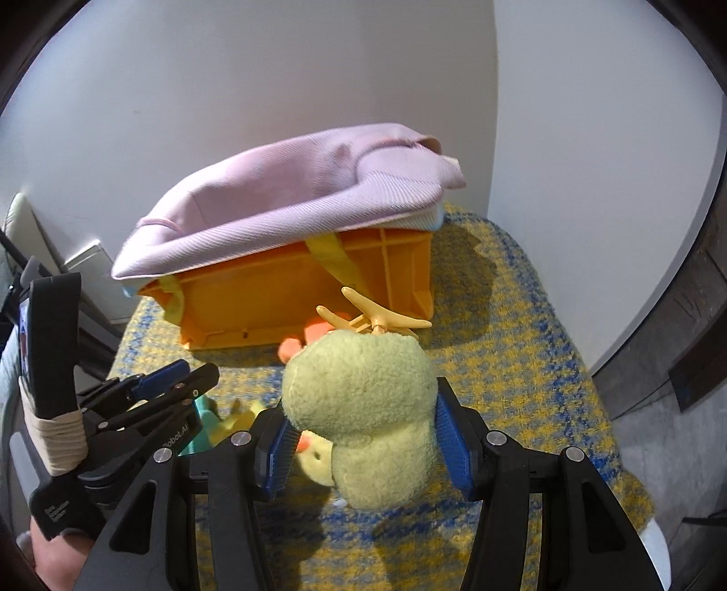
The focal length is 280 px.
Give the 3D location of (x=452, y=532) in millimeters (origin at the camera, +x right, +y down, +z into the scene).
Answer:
(60, 162, 147)

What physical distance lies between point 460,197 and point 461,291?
22.9cm

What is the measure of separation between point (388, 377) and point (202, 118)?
1.545 ft

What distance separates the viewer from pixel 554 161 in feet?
0.723

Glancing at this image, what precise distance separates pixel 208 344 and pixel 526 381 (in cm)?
32.7

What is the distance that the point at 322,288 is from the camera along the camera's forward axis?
0.234m

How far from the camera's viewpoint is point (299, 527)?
16.0cm

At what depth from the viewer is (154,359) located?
10.76 inches

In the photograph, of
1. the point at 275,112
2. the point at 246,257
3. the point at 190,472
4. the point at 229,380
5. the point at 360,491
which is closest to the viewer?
the point at 190,472

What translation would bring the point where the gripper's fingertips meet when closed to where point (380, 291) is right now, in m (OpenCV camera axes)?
(0.008, -0.050, 0.100)

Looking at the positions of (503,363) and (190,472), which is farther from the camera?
(503,363)

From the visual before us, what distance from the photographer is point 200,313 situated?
0.246m

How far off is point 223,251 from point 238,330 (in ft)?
0.426

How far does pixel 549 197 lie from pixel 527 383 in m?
0.205

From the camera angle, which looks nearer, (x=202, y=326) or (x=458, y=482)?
(x=458, y=482)

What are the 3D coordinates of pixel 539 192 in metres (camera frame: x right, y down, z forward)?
(0.204, -0.140, 0.270)

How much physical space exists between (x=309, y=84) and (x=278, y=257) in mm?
297

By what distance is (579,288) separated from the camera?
222 mm

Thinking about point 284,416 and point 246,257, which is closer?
point 284,416

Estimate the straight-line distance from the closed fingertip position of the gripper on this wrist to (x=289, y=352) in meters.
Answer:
0.119

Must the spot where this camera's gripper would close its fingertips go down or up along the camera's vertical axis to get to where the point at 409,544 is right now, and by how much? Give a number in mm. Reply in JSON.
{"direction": "down", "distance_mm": 133}

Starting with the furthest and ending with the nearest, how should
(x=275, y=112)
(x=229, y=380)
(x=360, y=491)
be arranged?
(x=275, y=112), (x=229, y=380), (x=360, y=491)

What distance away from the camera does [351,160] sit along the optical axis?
27.0cm

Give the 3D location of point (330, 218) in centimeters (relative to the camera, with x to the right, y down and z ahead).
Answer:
(-2.4, -5.4, 16.3)

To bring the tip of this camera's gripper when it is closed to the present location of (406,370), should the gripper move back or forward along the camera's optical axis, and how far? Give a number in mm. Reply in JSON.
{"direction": "back", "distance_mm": 35}

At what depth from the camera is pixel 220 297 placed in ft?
0.760

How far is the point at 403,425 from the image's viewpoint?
0.301 feet
